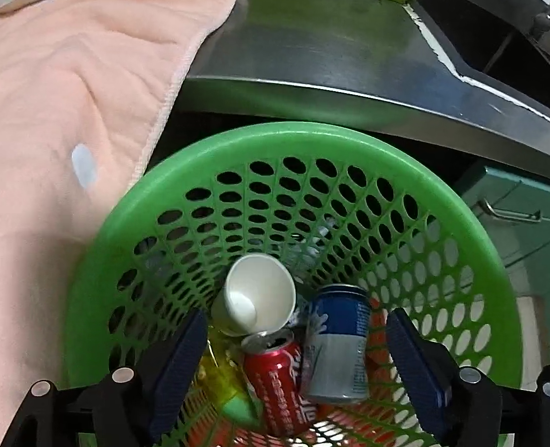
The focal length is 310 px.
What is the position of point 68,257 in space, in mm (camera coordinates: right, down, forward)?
(-106, 16, 131)

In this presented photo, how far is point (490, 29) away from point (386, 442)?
808mm

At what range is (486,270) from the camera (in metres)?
0.175

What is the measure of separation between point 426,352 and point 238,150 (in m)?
0.152

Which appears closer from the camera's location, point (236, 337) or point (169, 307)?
point (169, 307)

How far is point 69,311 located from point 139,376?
0.080m

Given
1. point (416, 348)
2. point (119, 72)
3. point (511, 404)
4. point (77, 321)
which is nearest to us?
point (511, 404)

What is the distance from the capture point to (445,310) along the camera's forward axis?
221 millimetres

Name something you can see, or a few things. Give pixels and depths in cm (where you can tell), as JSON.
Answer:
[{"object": "peach towel", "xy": [19, 120]}, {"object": "red can", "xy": [276, 377], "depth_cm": 25.8}, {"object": "blue can", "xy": [337, 342], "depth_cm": 25.3}, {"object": "steel counter", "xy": [335, 55], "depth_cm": 19.8}, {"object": "paper cup", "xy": [256, 295], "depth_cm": 28.7}, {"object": "green basket", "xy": [459, 230], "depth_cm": 18.9}]

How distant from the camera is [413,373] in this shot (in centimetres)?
8.2

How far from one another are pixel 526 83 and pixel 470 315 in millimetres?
620

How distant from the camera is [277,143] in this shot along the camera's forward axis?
0.193 metres

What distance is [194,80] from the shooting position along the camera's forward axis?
0.169 meters

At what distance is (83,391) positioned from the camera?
7.0cm

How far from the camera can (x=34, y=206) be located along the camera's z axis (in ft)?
0.376

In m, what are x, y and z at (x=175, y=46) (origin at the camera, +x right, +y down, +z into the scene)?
(-0.064, -0.111, 0.164)

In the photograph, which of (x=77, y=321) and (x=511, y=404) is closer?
(x=511, y=404)

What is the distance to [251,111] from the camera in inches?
7.54
